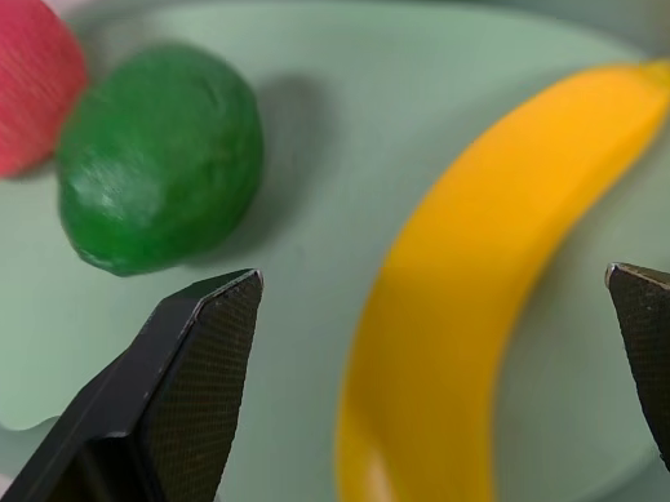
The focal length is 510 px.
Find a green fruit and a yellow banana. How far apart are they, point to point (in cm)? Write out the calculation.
Green fruit: pixel (160, 146), depth: about 13.5 cm
Yellow banana: pixel (461, 269), depth: about 12.2 cm
Gap in the image plane: about 8.4 cm
Depth gap = 13.5 - 12.2 = 1.3 cm
Straight-line distance = sqrt(gap in the image plane^2 + depth gap^2) = sqrt(8.4^2 + 1.3^2) = 8.5 cm
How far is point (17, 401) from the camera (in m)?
0.176
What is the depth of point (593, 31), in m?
0.160
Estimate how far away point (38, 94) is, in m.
0.178
